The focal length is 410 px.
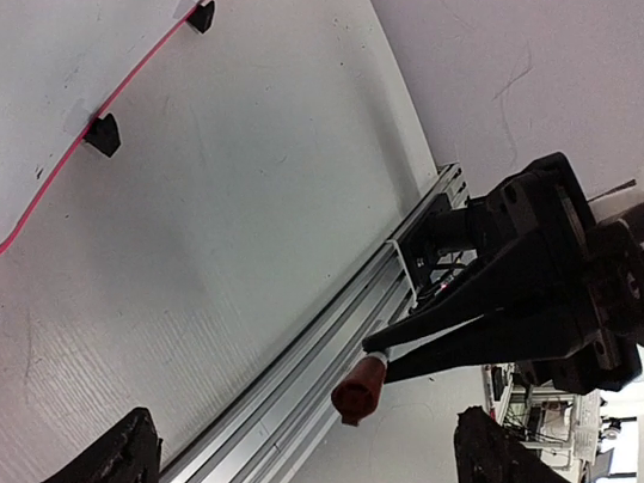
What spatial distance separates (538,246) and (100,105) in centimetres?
25.0

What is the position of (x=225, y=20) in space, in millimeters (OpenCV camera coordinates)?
(-93, -212, 346)

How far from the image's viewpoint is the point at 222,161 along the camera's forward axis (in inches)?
12.88

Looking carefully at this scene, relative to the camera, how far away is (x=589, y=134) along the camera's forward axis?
0.56 meters

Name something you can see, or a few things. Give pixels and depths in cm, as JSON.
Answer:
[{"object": "red cap", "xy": [357, 390], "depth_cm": 10.7}]

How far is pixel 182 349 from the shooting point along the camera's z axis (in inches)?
10.81

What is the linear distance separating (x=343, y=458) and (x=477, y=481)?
346 mm

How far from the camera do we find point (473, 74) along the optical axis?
0.62m

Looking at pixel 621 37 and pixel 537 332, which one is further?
pixel 621 37

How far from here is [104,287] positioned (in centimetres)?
23.6

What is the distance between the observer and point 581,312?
0.436 ft

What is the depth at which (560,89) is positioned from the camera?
0.55m

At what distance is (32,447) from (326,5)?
0.58 m

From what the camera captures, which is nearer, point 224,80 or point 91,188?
point 91,188

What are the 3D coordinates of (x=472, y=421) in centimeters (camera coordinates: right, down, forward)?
(3.6, 4.3, 8.7)

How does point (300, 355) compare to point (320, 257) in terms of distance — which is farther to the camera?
point (320, 257)

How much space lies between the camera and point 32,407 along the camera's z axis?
185 millimetres
